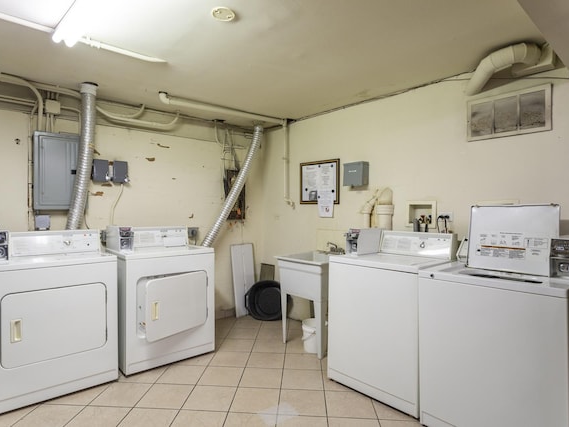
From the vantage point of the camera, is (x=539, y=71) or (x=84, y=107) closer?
(x=539, y=71)

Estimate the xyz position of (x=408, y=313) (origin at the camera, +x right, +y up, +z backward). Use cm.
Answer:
(74, -60, -206)

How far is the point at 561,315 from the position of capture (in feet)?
4.92

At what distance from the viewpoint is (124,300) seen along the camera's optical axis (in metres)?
2.57

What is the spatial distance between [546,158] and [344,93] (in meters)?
1.58

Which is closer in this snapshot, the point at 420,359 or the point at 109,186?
the point at 420,359

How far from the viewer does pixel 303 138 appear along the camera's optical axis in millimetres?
3844

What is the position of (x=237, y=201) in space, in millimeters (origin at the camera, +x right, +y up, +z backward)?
(-566, 144, -4124)

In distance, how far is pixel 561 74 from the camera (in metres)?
2.11

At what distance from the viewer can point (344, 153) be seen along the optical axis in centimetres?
341

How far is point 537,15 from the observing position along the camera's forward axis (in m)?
1.45

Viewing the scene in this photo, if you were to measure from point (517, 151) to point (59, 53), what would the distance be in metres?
3.10

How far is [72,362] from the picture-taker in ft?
7.64

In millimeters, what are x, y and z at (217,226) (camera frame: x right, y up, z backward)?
(-714, -138, -3651)

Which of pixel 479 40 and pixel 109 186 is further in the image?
pixel 109 186

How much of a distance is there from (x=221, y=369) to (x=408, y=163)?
2.27m

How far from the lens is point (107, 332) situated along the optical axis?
2.48 metres

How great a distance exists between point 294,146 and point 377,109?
1.12 m

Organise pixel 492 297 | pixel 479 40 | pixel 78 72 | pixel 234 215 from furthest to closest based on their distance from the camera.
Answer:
1. pixel 234 215
2. pixel 78 72
3. pixel 479 40
4. pixel 492 297

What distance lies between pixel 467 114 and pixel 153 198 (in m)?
2.92

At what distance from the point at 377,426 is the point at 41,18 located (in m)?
2.94

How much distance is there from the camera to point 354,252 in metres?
2.57

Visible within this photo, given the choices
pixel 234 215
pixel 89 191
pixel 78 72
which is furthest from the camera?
pixel 234 215
